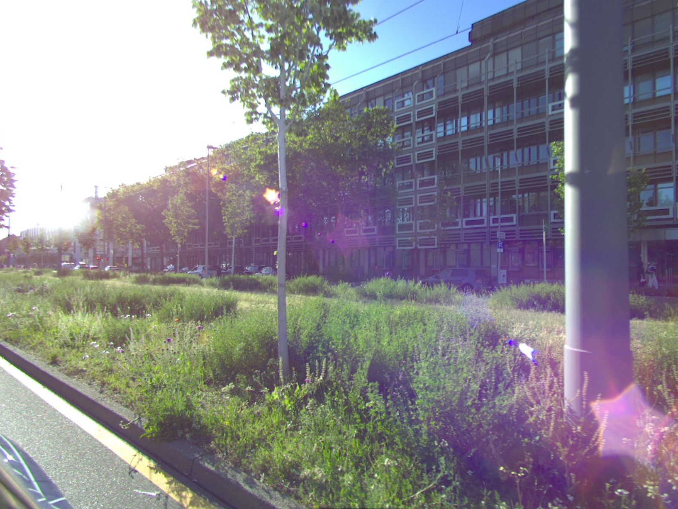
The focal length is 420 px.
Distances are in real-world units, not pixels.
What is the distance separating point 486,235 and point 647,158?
12.8m

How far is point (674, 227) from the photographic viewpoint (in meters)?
24.4

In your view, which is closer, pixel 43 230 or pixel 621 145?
pixel 621 145

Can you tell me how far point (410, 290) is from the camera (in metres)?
14.8

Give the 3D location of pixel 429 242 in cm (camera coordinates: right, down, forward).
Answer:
(716, -93, 3293)

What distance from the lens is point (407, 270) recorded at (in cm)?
4234

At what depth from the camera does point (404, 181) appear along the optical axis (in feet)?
137

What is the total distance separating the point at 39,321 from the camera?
374 inches

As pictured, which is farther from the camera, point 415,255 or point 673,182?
point 415,255

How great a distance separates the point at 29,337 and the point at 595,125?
30.5 ft

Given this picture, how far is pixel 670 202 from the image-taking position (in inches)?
1153

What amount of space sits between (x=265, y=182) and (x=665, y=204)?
3032 centimetres

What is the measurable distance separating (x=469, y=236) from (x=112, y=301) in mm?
31813

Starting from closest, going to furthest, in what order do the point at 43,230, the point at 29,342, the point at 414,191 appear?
the point at 29,342 → the point at 414,191 → the point at 43,230

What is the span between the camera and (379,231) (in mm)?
45324

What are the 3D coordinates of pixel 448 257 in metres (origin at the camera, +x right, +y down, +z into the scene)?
(10.43, 0.27, 39.58)

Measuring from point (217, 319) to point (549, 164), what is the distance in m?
30.2

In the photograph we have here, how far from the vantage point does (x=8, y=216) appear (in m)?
18.2

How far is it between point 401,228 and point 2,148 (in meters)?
32.4

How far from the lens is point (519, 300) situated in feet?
39.7

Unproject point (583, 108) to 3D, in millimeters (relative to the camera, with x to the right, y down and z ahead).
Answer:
(1481, -857, 2488)

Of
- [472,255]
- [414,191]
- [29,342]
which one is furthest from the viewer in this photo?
[414,191]
